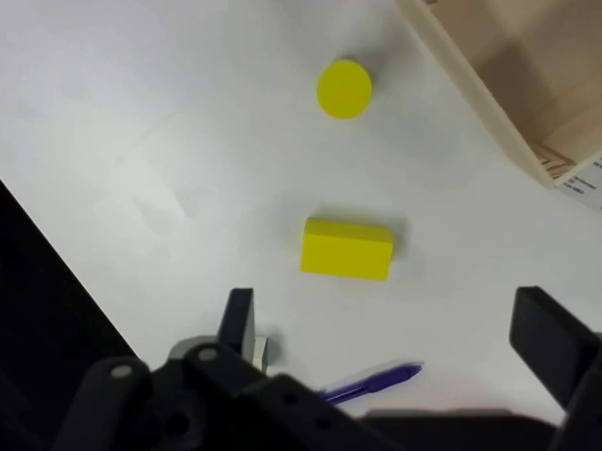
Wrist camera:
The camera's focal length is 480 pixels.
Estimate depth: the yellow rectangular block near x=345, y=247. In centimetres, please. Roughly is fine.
about 32 centimetres
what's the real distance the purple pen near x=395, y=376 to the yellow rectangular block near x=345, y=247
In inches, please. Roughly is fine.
about 5 inches
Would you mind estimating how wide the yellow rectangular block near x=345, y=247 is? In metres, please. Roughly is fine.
about 0.04 metres
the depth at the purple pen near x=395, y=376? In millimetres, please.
about 383 millimetres
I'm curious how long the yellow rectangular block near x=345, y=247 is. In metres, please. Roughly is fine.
about 0.06 metres
